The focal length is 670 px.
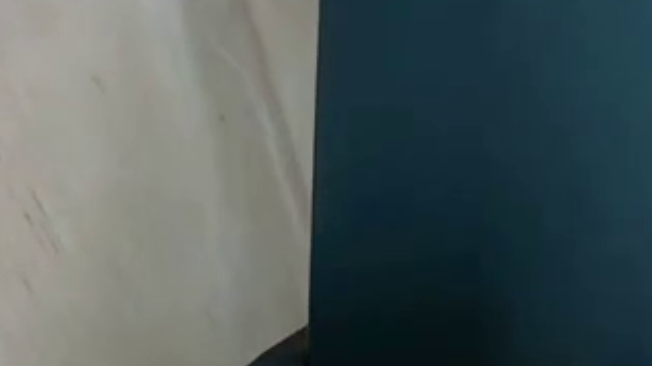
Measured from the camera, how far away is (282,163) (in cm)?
13.7

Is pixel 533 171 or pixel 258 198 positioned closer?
pixel 533 171

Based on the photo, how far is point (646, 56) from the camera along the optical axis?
3.19 inches

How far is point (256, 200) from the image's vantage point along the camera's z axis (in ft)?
0.444

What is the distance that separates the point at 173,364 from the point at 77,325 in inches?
0.75

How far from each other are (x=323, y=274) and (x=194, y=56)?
0.075 m

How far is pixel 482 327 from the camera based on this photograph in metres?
0.077

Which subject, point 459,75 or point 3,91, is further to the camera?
point 3,91

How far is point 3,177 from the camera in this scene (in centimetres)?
13.9

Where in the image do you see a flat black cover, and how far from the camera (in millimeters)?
(498, 138), 82 millimeters

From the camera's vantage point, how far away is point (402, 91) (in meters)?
0.085

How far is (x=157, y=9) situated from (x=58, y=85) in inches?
0.95

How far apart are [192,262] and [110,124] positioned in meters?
0.031

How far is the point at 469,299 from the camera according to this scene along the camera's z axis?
0.078 m

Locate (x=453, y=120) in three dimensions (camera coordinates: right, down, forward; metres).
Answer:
(0.016, -0.008, 0.083)

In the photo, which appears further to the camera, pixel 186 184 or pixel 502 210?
pixel 186 184

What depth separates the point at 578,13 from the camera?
0.083 m

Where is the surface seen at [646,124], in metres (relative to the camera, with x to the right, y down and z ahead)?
(0.040, -0.008, 0.080)
